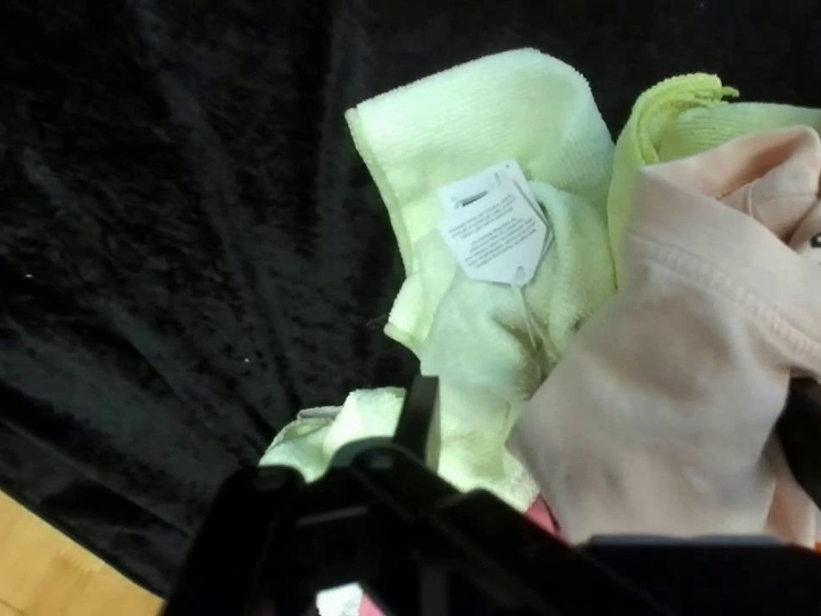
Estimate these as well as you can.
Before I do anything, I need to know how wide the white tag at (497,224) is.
About 1.5in, judging by the image.
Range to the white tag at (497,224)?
Looks like 9.5in.
